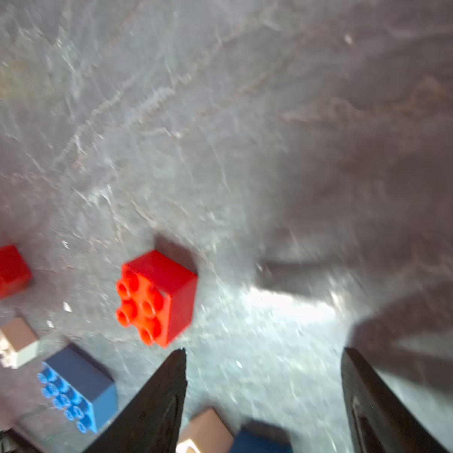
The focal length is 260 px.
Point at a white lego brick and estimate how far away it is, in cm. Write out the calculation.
Pixel: (14, 342)
Opposite edges: (2, 326), (26, 362)
Apparent size = √((26 − 2)² + (362 − 326)²) = 43 px
Actual size ≈ 4.1 cm
Depth = focal length × actual size ÷ apparent size = 260 × 4.1 ÷ 43 = 24.8 cm
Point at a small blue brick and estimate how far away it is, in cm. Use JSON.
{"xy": [79, 390], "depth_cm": 19.4}
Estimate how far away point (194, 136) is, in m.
0.108
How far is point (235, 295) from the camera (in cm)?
12.0
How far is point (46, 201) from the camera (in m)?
0.178
